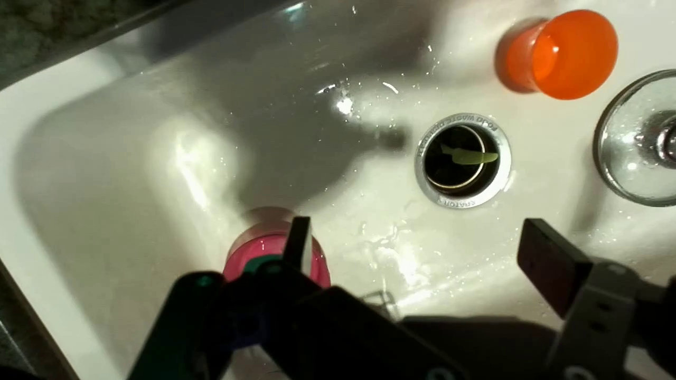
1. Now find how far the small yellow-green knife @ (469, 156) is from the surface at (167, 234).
13.9 in
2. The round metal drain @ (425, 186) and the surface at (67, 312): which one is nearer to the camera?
the surface at (67, 312)
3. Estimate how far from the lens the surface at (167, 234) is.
16.5 in
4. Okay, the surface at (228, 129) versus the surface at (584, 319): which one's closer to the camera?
the surface at (584, 319)
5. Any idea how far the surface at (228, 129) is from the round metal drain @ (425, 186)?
9.4 in
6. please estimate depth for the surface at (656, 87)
16.7 in
